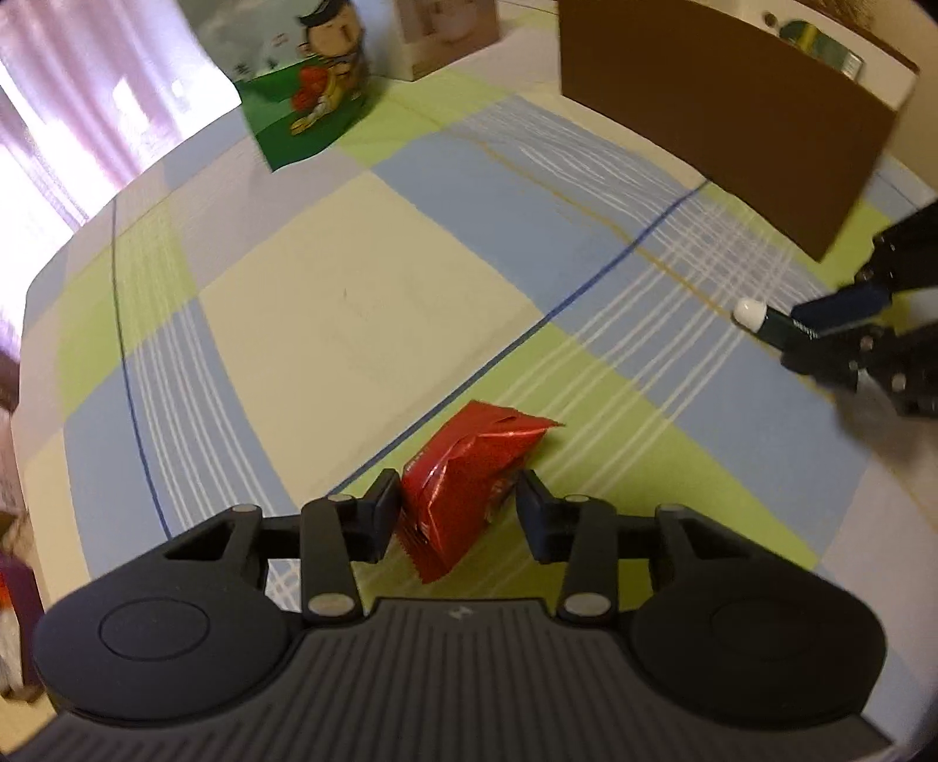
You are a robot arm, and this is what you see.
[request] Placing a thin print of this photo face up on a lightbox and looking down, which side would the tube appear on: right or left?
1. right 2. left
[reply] 1. right
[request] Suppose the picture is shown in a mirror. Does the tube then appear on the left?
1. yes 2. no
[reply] 1. yes
